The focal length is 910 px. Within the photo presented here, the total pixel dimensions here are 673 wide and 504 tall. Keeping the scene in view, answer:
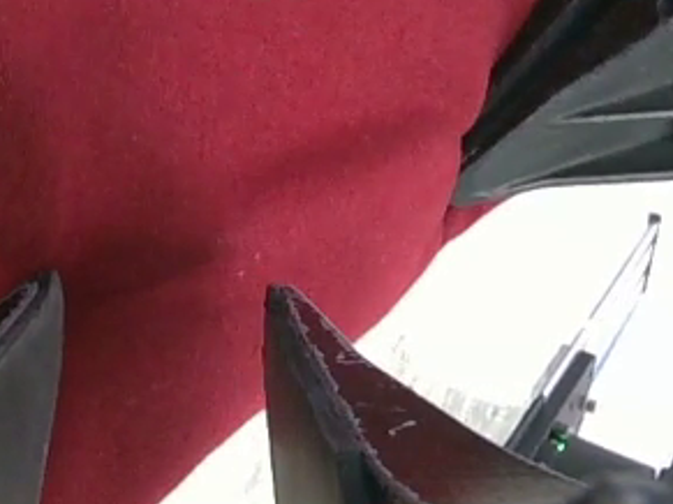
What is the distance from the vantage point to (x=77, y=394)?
0.509 feet

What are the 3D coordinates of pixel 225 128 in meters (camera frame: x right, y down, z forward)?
(-0.020, -0.023, 0.164)

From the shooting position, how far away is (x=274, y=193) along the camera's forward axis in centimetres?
18.1

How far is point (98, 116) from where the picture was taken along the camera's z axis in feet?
0.457

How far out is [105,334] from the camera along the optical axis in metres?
0.158

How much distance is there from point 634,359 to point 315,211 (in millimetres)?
729

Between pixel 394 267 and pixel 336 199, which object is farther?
pixel 394 267

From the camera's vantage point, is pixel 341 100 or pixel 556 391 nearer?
pixel 341 100

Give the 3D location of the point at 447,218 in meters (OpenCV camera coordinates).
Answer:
(0.031, -0.010, 0.265)

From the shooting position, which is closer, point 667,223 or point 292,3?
point 292,3

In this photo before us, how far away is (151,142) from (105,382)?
4.4 centimetres

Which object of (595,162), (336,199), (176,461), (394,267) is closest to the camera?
(176,461)

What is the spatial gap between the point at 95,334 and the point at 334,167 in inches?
2.56

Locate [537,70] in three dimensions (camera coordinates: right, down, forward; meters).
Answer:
(0.054, -0.050, 0.255)

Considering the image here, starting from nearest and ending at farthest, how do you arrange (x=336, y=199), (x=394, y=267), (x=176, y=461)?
(x=176, y=461) < (x=336, y=199) < (x=394, y=267)

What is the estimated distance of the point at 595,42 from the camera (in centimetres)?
24.7

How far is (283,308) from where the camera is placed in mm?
131

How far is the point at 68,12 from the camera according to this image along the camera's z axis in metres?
0.127

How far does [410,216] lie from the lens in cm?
22.6

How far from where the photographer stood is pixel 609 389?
32.47 inches

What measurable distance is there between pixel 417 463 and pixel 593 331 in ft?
2.002

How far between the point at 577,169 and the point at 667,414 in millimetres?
656

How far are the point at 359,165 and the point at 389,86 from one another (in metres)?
0.019
